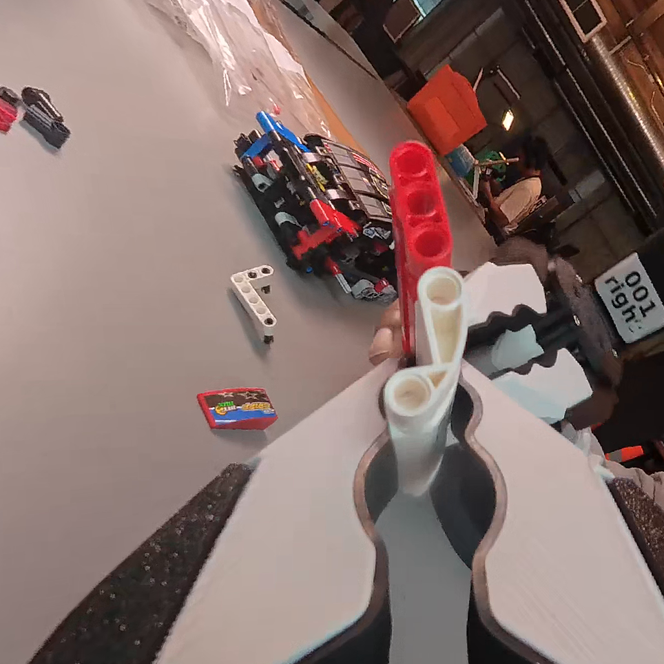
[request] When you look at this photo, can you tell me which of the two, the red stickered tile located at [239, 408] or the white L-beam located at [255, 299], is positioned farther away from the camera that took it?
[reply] The white L-beam is the more distant one.
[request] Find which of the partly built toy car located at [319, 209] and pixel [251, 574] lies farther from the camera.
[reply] The partly built toy car located at [319, 209] is farther.
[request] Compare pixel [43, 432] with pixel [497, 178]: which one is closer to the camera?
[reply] Pixel [43, 432], by the look of it.
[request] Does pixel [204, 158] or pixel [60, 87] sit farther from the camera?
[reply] Pixel [204, 158], it's more distant.
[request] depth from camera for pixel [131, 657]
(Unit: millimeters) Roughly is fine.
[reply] That's 66 mm.
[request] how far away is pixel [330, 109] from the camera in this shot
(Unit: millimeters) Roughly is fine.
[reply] It's roughly 712 mm from the lens.
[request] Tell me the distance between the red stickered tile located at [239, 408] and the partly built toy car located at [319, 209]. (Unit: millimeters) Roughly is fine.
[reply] Around 172 mm.
